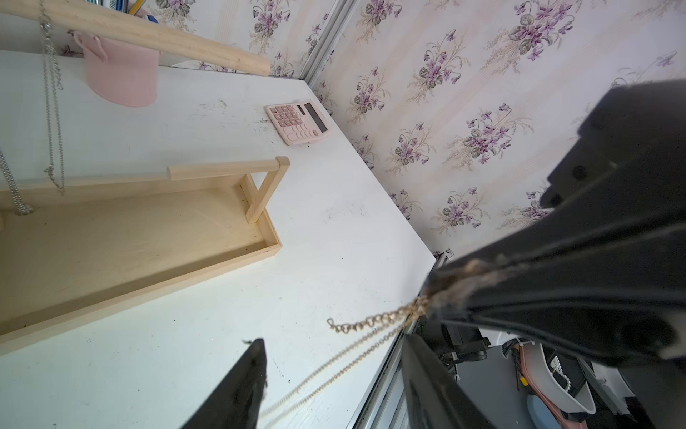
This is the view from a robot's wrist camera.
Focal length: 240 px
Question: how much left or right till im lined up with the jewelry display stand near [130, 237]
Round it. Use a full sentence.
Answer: The left/right gap between the gripper fingers and the jewelry display stand near [130, 237] measures 27 centimeters left.

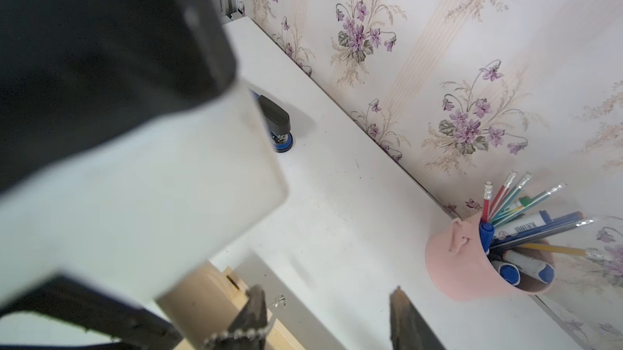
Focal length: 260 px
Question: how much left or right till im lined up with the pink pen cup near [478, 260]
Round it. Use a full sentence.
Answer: The left/right gap between the gripper fingers and the pink pen cup near [478, 260] measures 17 centimeters right.

